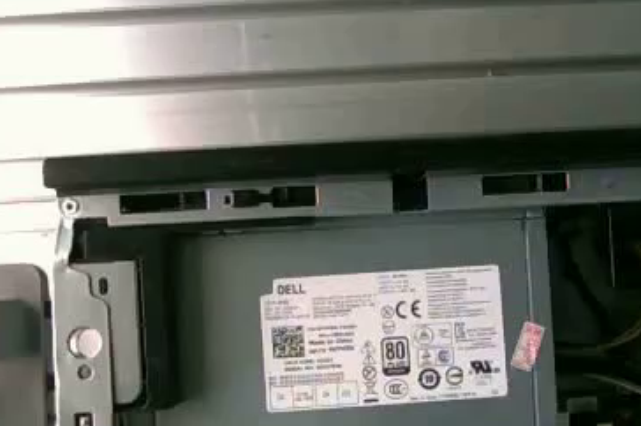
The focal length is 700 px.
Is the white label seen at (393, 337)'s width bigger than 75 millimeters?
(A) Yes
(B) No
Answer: (B) No
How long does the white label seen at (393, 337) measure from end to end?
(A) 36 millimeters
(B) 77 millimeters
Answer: (B) 77 millimeters
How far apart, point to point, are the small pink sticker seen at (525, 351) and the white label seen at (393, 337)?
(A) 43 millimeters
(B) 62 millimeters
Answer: (A) 43 millimeters
